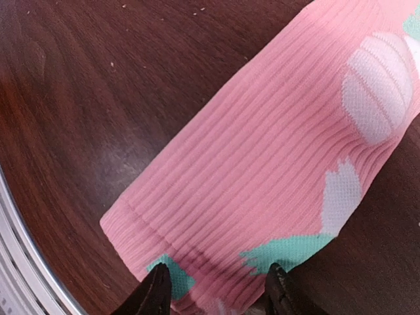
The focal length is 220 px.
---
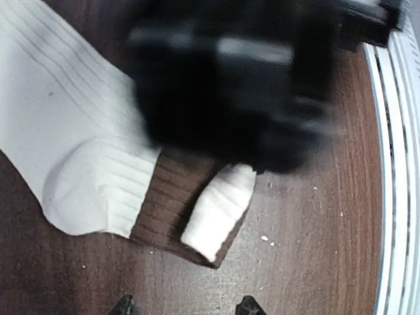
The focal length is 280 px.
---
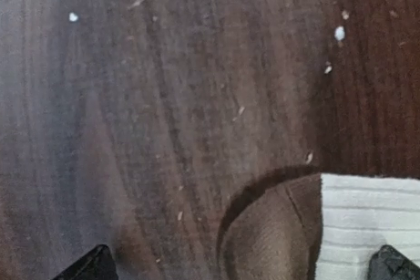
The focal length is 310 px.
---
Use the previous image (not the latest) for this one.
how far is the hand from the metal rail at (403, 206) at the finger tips approximately 23.2 centimetres
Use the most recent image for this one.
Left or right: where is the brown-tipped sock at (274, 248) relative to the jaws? right
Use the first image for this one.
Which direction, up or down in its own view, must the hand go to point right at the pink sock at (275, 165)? up
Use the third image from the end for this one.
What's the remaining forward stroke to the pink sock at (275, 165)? approximately 2.6 centimetres
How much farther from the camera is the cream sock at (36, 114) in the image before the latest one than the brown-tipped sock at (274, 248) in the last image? 3.9 centimetres
